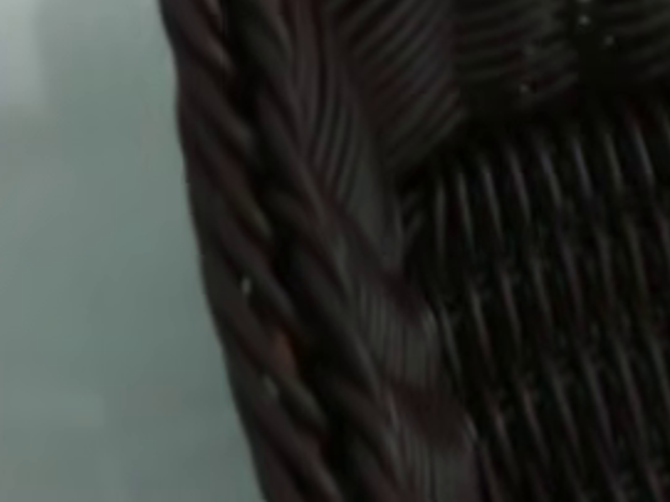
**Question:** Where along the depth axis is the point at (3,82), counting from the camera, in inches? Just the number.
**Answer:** 12.9

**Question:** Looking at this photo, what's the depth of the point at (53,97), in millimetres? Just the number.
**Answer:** 328

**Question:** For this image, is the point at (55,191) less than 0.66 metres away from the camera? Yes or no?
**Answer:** yes

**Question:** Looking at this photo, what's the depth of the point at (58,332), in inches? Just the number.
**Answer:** 12.5

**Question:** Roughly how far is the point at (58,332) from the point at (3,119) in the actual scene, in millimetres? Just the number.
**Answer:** 49

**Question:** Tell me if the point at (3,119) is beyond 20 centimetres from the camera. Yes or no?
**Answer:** yes

